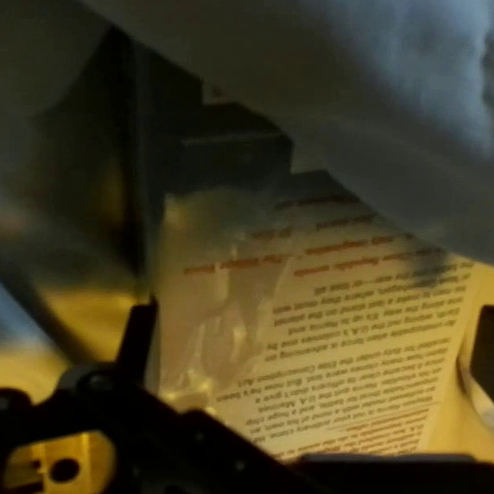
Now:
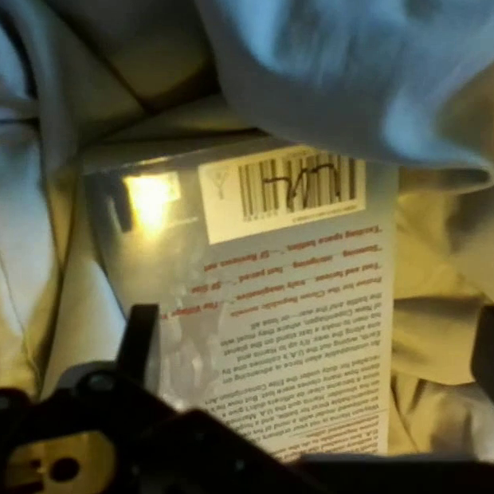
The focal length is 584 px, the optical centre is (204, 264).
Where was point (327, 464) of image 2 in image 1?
on the gripper
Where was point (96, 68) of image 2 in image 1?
out of view
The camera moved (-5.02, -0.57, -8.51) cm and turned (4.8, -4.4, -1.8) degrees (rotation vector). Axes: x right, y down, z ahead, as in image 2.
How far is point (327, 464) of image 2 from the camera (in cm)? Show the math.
Same point in image 1: it moves with the camera, so can't triangulate
Estimated depth ≈ 9.5 cm
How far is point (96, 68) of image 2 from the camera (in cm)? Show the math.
Same point in image 1: out of view, so can't triangulate
Estimated depth ≈ 17.7 cm
